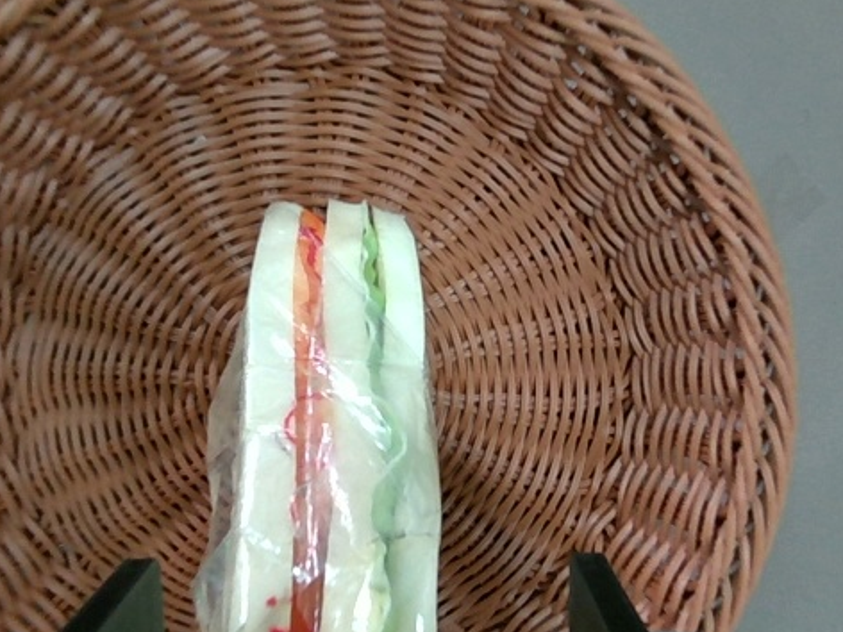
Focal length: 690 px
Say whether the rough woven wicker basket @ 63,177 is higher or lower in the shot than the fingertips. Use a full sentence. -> In the shot, the rough woven wicker basket @ 63,177 appears higher than the fingertips.
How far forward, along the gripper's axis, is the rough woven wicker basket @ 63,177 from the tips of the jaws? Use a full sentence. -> In the pointing direction, the distance still to close between the jaws and the rough woven wicker basket @ 63,177 is 4 in.
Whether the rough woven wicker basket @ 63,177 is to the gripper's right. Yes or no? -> No.
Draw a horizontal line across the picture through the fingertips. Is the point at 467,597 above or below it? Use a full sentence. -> The point at 467,597 appears below the fingertips in the picture.
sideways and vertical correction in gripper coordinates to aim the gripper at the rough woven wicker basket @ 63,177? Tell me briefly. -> Shift 4 in to the left and 3 in up.
